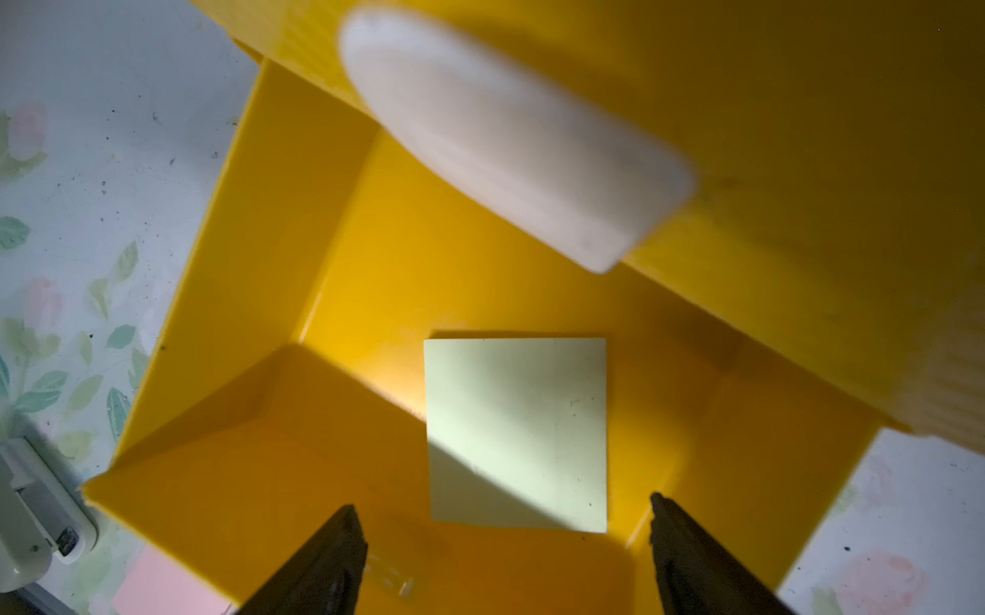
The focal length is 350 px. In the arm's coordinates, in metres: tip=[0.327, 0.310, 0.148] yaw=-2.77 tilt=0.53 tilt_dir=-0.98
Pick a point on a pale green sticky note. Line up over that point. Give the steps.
Pale green sticky note: pixel (514, 393)
Going straight down, the gripper lands at: (515, 454)
Gap right in the picture: about 0.001 m
Gap up in the picture: about 0.023 m
Picture right, in the arm's axes = (cos(yaw), sin(yaw)) = (cos(-2.77), sin(-2.77)) = (-0.932, -0.363)
Picture up, in the arm's axes = (-sin(yaw), cos(yaw)) = (0.363, -0.932)
Move = gap right * picture right + gap up * picture up = 0.001 * (-0.932, -0.363) + 0.023 * (0.363, -0.932) = (0.007, -0.022) m
Goal = tip + move = (0.327, 0.310) + (0.007, -0.022) = (0.334, 0.288) m
Distance to move = sqrt(0.007^2 + (-0.022)^2) = 0.023 m
Lined up before the move (within 0.02 m)? 0.023 >= 0.02, so no
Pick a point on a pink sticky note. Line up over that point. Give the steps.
Pink sticky note: pixel (159, 590)
Going straight down, the gripper lands at: (515, 454)
Gap right in the picture: about -0.274 m
Gap up in the picture: about -0.133 m
Picture right, in the arm's axes = (cos(yaw), sin(yaw)) = (cos(-2.77), sin(-2.77)) = (-0.932, -0.363)
Picture up, in the arm's axes = (-sin(yaw), cos(yaw)) = (0.363, -0.932)
Move = gap right * picture right + gap up * picture up = -0.274 * (-0.932, -0.363) + (-0.133) * (0.363, -0.932) = (0.207, 0.223) m
Goal = tip + move = (0.327, 0.310) + (0.207, 0.223) = (0.534, 0.533) m
Distance to move = sqrt(0.207^2 + 0.223^2) = 0.304 m
Lined up before the move (within 0.02 m)? 0.304 >= 0.02, so no
